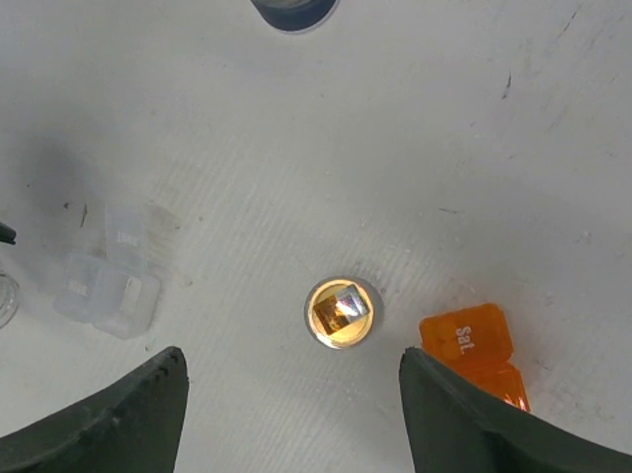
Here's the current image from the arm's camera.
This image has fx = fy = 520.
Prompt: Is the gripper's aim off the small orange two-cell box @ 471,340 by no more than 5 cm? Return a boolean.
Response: false

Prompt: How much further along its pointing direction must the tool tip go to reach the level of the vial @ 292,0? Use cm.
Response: 20.1

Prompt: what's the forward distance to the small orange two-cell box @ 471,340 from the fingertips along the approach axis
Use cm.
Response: 6.0

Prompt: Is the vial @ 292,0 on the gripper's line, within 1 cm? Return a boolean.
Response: false

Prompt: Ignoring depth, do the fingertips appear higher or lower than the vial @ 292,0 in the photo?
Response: lower

